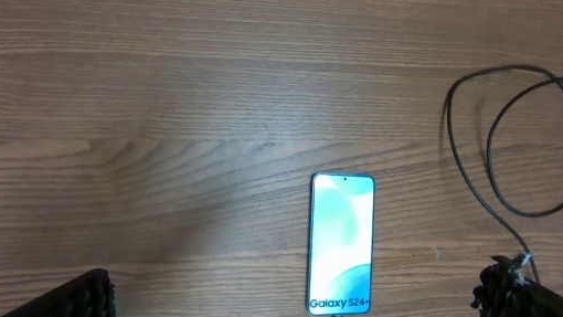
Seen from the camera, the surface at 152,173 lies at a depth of 0.370 m.
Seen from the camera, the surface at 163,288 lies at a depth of 0.366 m.
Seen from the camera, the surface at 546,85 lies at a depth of 0.491 m.
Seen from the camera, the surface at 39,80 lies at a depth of 0.351 m.
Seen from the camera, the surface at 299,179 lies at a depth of 0.404 m.
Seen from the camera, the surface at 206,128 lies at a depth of 0.384 m.
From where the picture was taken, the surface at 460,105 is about 0.457 m away.
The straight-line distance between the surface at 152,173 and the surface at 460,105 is 0.383 m.
